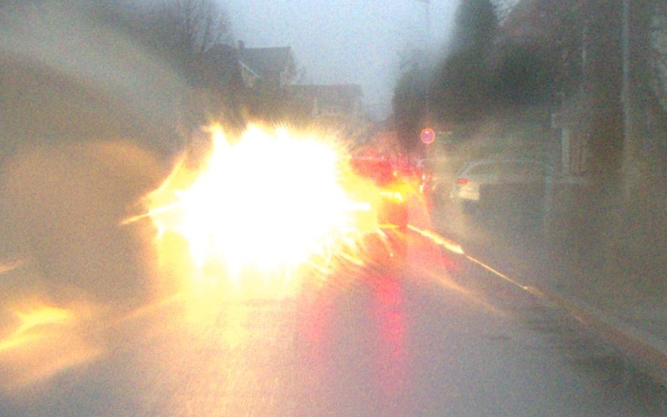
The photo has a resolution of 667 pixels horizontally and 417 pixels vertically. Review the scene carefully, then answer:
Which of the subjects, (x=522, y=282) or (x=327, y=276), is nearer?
(x=522, y=282)

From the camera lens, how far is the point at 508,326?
12.4 m

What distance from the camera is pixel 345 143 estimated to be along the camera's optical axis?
20061mm

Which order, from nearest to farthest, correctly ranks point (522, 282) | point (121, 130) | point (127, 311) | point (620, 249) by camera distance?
1. point (127, 311)
2. point (522, 282)
3. point (620, 249)
4. point (121, 130)

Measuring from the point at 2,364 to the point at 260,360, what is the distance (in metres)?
1.97

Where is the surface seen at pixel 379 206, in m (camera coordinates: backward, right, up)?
(-20.10, 0.71, 0.04)

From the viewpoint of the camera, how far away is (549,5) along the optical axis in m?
23.5

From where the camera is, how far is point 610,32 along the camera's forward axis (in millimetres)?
22731

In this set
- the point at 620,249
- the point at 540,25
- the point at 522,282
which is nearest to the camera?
the point at 522,282

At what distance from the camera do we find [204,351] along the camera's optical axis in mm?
10330

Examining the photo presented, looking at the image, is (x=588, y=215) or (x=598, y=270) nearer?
(x=598, y=270)

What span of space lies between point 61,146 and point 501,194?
4412 cm

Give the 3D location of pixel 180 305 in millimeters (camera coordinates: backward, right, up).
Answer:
(-14147, -1674, -1014)

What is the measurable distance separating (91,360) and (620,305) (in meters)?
5.67

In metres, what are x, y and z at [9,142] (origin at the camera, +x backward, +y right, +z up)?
(-68.51, -17.18, 3.35)

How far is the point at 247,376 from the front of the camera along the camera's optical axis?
937cm

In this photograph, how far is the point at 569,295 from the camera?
14.2m

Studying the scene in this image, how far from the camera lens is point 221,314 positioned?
13267 millimetres

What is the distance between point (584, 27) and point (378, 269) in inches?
247

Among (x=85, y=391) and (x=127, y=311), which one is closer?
(x=85, y=391)

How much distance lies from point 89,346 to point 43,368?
0.97 meters

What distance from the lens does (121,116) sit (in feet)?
212

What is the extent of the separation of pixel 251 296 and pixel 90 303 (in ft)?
6.00
